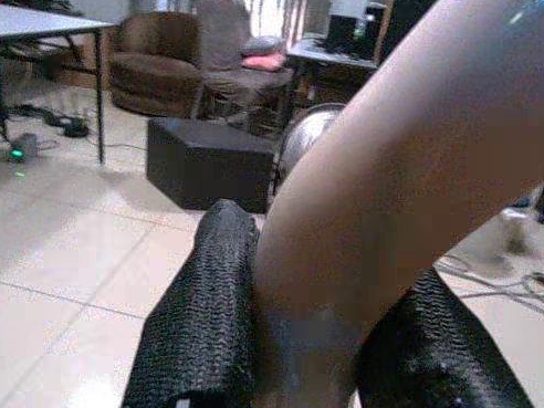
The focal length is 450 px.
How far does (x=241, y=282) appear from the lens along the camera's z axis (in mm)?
63

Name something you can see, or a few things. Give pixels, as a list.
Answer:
- curved dustpan handle (410,143)

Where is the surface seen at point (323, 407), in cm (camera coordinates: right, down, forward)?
(0.8, 3.4, 7.5)

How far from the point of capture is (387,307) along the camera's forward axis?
64 mm

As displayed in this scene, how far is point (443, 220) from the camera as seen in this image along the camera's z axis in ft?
0.19

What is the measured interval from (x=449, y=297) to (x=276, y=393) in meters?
0.03

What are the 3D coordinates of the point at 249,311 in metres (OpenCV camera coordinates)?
(-0.003, 0.014, 0.061)

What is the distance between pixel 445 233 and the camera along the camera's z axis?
6.0cm

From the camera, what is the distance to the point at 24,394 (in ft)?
3.23

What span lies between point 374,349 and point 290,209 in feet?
0.08

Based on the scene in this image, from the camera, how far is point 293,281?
63 millimetres

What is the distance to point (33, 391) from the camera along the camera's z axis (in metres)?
0.99

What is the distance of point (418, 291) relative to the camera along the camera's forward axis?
64mm

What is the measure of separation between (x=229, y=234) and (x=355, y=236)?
2.4 cm
